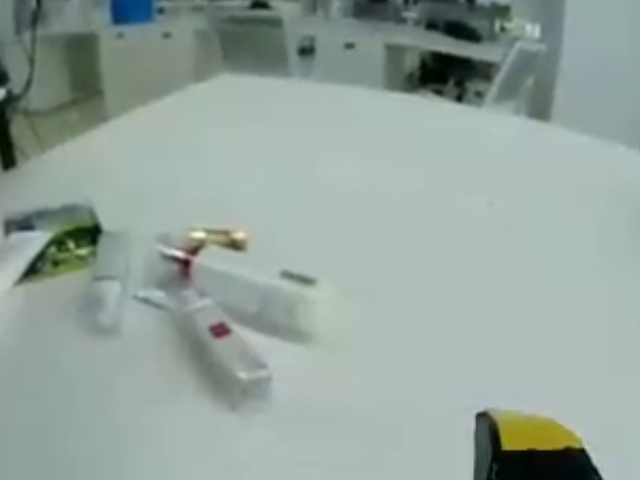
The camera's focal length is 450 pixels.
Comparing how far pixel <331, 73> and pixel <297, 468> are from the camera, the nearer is pixel <297, 468>.
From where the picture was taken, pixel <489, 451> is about 9.5 centimeters away.
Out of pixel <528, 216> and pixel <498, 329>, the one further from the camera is pixel <528, 216>.
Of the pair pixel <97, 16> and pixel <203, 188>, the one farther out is pixel <97, 16>.
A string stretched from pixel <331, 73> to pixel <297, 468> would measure 237.5 centimeters.
